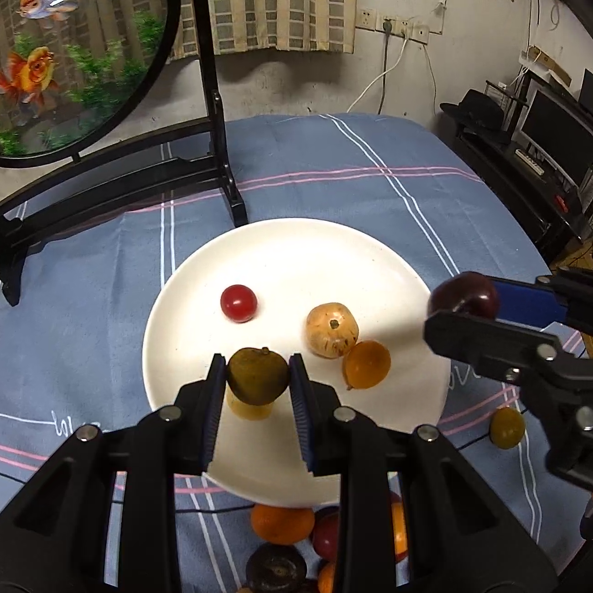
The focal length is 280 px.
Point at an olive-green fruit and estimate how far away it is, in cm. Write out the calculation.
Position in the image: (257, 371)
Opposite edges: (257, 348), (257, 405)
Size in the image = 405 − 348 = 57 px
Actual size ≈ 2.5 cm
Depth = focal length × actual size / size in the image = 280 × 2.5 / 57 = 12.3 cm
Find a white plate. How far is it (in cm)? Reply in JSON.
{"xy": [297, 264], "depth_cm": 27.2}
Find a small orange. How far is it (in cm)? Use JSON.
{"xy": [277, 526], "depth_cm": 13.5}
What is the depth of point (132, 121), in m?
0.780
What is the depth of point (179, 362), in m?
0.221
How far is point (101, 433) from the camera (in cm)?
6.4
